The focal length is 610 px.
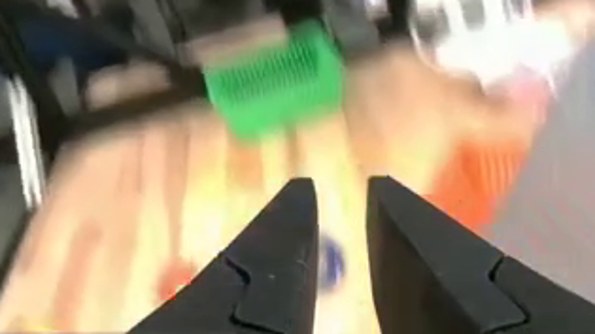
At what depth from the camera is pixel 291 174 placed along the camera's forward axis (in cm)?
63.1

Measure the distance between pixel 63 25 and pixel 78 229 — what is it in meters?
0.25

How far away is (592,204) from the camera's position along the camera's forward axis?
12.44 inches

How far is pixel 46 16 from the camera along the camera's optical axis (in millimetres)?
721

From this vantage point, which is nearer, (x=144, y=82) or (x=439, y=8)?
(x=439, y=8)

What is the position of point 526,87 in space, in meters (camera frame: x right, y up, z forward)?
(0.220, 0.077, 0.589)

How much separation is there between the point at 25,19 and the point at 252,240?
2.430 ft

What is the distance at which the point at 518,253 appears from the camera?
30.4 cm

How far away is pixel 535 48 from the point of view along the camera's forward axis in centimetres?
55.8

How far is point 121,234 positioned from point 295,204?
57.3 cm

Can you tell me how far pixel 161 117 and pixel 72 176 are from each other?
13.5 centimetres

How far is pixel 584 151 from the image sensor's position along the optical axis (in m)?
0.35

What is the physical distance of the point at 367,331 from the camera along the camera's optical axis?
46.1 cm

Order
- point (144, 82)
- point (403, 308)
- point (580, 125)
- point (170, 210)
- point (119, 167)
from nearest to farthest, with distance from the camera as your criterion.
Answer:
point (403, 308) → point (580, 125) → point (170, 210) → point (119, 167) → point (144, 82)

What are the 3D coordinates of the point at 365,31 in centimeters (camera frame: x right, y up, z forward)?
(8.7, 17.6, 78.0)

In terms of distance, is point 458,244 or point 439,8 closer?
point 458,244

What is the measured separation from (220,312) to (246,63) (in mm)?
689

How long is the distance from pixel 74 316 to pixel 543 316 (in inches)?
21.91

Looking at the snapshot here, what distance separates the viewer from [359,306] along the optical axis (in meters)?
0.48

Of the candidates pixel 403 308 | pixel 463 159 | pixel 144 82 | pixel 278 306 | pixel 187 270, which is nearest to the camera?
pixel 278 306

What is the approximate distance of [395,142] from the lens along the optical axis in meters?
0.62

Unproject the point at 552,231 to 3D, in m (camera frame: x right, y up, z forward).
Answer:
(0.127, -0.032, 0.311)

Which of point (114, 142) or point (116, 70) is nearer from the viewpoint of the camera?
point (114, 142)
